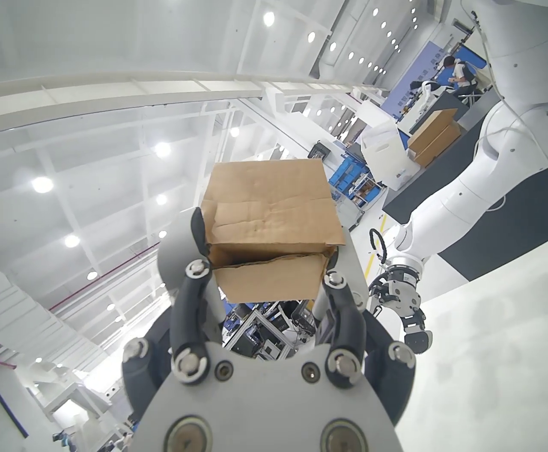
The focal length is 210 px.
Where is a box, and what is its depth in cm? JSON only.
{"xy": [272, 225], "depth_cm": 11.2}
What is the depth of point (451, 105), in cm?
295.6
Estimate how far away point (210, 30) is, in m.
4.75
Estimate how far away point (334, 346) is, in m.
0.07
